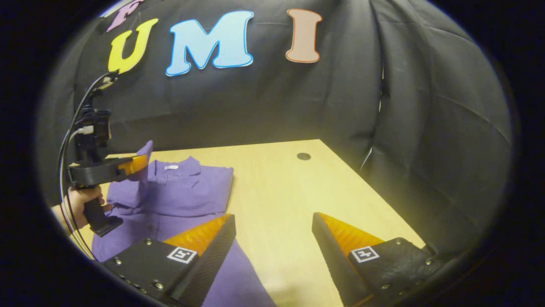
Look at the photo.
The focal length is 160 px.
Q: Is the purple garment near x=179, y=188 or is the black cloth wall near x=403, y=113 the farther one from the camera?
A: The black cloth wall.
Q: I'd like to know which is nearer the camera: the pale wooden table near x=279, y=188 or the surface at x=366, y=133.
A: The pale wooden table near x=279, y=188.
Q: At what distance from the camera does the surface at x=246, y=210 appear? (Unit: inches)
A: 14.2 inches.
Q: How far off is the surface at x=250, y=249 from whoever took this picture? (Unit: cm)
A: 26.2 centimeters.
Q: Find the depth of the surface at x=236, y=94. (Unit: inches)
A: 21.7 inches.
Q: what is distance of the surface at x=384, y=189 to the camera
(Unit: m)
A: 0.624 meters.
